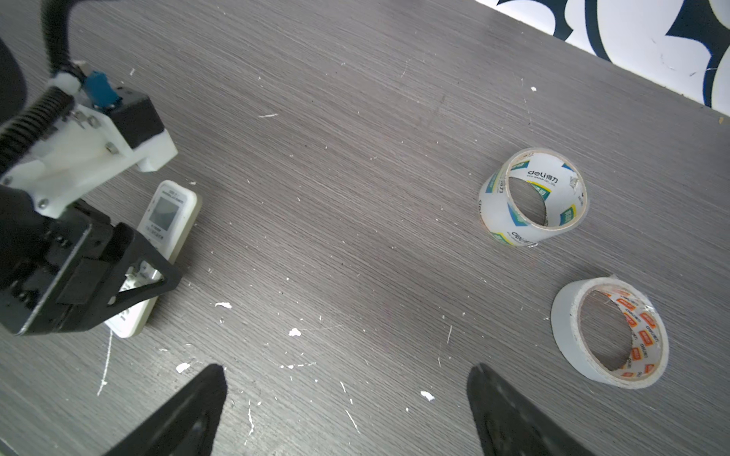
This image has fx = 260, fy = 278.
range to the surface at [508, 349] = 25 centimetres
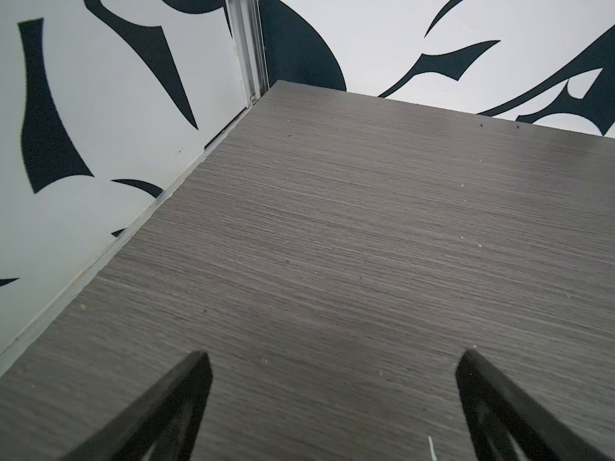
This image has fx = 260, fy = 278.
range to the surface at [208, 127] = 39 centimetres
